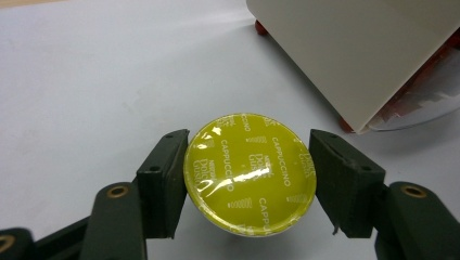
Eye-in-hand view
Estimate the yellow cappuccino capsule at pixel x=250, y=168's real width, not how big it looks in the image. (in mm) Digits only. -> 50
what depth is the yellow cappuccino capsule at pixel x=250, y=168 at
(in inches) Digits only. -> 3
